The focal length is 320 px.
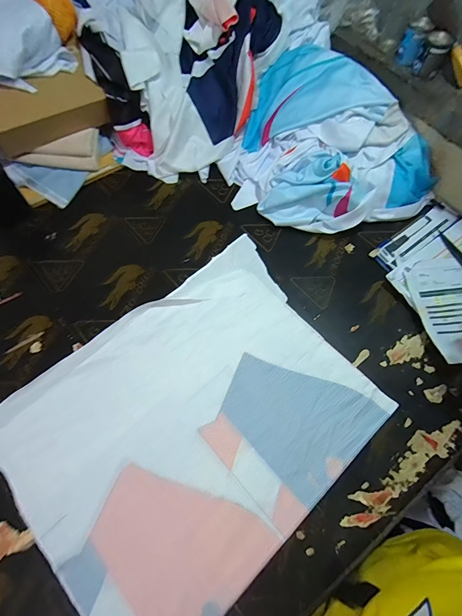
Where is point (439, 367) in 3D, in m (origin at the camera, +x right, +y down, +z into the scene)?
(0.375, 0.106, 0.582)

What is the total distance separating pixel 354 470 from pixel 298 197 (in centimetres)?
52.2

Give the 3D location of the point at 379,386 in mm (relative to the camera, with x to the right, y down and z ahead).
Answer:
(259, 137, 568)

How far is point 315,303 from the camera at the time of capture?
2.097ft

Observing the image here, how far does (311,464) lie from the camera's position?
0.507 meters

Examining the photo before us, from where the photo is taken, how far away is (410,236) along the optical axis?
2.303 ft

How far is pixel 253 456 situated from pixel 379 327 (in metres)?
0.338

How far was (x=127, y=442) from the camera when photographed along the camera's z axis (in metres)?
0.530

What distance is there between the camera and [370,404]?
0.552m

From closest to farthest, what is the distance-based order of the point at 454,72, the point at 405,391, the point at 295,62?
the point at 405,391 < the point at 454,72 < the point at 295,62

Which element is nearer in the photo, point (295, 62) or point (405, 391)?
point (405, 391)

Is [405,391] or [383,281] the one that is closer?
[405,391]

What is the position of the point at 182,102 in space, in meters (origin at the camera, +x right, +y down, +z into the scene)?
(-0.107, -0.453, 0.713)

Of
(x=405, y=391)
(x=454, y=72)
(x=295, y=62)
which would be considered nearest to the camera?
(x=405, y=391)

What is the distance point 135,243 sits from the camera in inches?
27.17

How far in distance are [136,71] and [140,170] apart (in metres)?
0.194

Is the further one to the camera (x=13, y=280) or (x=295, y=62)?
(x=295, y=62)

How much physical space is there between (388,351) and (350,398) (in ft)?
0.400

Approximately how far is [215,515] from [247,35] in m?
0.895

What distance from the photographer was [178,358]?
0.583 meters

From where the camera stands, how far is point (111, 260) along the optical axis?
0.673 meters

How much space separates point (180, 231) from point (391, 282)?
1.471 feet

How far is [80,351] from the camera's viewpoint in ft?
1.913
